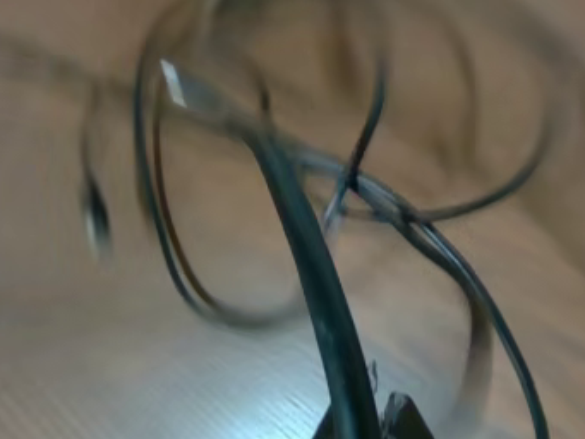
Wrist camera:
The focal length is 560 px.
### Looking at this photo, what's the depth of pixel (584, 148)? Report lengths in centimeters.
25.2cm

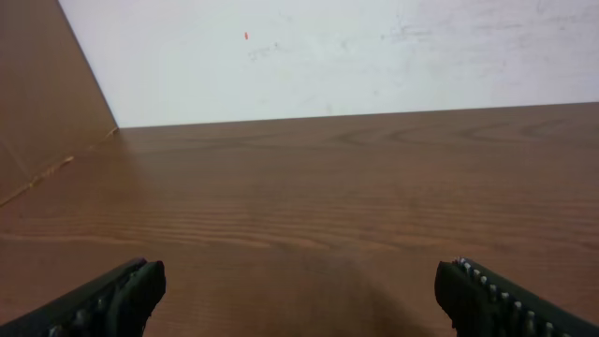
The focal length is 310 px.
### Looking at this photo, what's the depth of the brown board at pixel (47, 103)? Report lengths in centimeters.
54.7cm

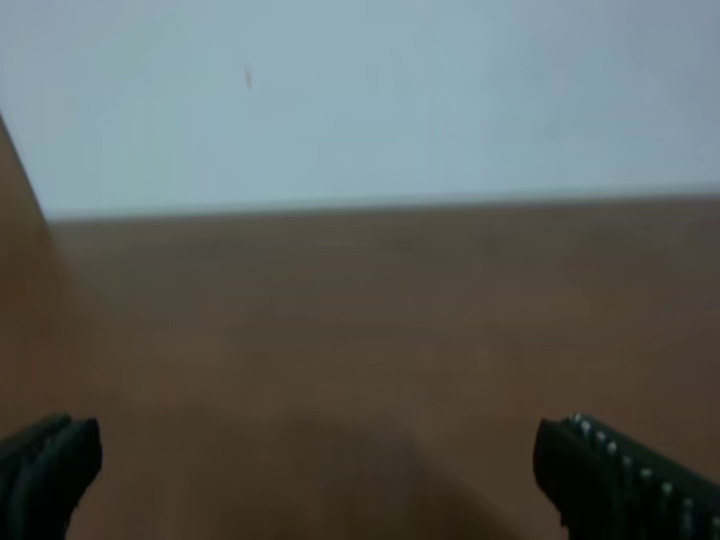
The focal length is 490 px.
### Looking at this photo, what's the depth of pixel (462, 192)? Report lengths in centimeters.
60.1cm

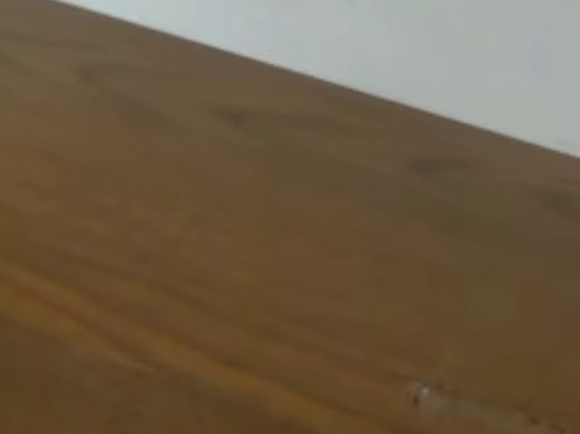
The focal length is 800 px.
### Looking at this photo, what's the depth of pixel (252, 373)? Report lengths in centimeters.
35.4cm

